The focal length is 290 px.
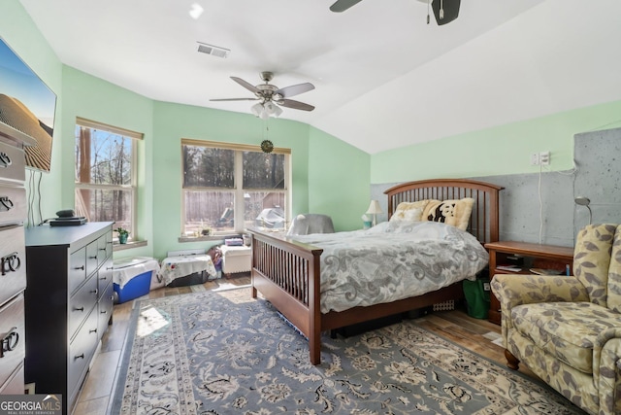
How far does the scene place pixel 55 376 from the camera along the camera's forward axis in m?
1.40

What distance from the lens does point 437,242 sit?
2.87 meters

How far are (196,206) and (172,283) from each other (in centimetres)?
130

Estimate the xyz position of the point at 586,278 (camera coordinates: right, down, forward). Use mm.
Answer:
(1865, 478, 1940)

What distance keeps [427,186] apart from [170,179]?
148 inches

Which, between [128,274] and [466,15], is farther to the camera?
[128,274]

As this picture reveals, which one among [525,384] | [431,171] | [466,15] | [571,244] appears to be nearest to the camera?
[525,384]

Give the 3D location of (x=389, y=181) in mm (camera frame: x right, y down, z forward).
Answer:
(1270, -421, 4613)

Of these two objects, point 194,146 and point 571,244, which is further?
point 194,146

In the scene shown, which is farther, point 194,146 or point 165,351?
point 194,146

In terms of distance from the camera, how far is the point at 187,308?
123 inches

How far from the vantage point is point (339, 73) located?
3215mm

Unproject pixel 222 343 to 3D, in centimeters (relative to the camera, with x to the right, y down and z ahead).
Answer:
(-72, 111, 235)

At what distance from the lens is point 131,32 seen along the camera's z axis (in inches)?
97.7

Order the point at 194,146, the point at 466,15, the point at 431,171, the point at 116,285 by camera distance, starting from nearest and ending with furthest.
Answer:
the point at 466,15, the point at 116,285, the point at 431,171, the point at 194,146

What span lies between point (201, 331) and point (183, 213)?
2.51m

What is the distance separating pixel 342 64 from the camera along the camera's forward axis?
3002mm

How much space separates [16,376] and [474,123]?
158 inches

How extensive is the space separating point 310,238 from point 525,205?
7.36 feet

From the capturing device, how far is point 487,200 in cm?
327

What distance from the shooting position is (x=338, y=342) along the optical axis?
2361 mm

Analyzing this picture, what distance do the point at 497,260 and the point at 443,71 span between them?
1.96 metres

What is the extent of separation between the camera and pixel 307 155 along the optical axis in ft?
18.0
